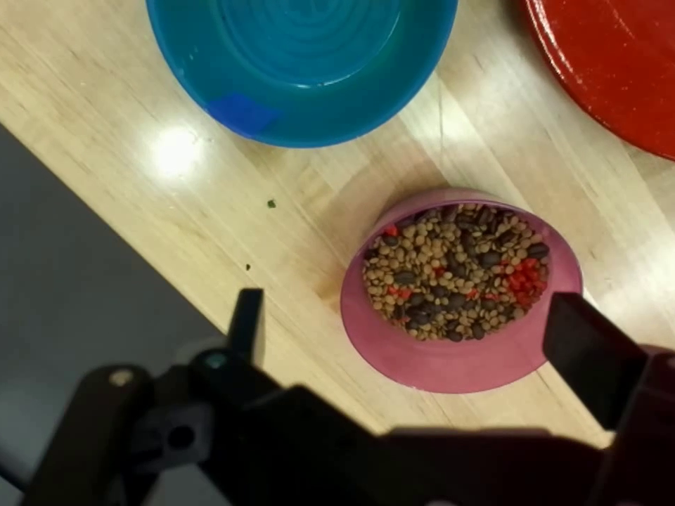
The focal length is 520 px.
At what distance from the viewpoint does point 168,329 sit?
157.1 cm

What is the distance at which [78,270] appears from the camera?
1.486m

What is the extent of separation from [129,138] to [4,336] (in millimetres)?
1707

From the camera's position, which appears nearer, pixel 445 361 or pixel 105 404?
pixel 105 404

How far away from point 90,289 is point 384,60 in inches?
59.13

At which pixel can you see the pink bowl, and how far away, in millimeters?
(448, 365), 308 millimeters

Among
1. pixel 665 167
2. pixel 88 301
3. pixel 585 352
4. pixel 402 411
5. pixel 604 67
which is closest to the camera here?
pixel 585 352

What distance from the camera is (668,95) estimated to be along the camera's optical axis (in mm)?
241

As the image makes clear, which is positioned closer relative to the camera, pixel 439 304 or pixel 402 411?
pixel 439 304

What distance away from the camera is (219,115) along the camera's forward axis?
21.9cm

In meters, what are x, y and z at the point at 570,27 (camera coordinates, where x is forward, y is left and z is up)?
(0.225, -0.099, 0.096)

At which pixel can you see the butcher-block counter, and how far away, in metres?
(283,232), 0.305 metres

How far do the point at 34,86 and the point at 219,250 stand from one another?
134 mm

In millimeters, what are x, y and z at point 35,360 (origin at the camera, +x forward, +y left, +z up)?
(1684, 1014, -360)

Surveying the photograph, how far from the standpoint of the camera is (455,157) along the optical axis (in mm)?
277

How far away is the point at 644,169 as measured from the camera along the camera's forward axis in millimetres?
275

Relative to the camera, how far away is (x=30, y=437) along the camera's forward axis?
73.79 inches

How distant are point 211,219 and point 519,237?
0.172 metres

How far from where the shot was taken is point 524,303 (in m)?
0.294
